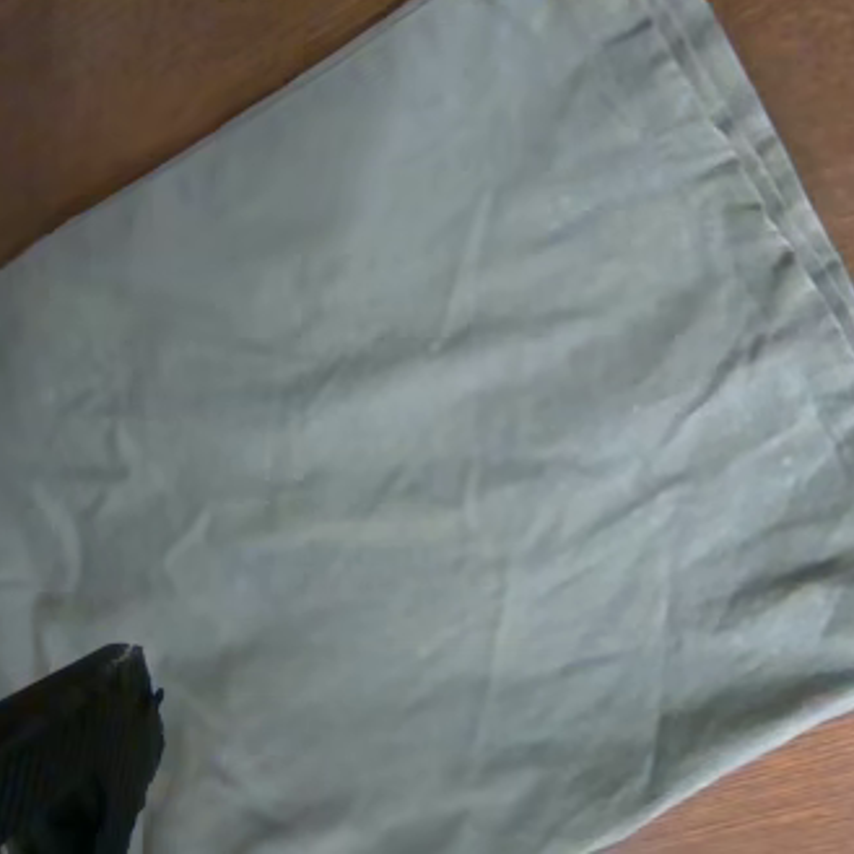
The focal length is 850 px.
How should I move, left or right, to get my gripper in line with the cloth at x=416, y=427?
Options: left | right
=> left
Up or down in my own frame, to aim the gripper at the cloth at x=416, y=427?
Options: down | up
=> down
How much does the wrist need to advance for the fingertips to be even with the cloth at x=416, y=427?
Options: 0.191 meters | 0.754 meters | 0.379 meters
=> 0.191 meters
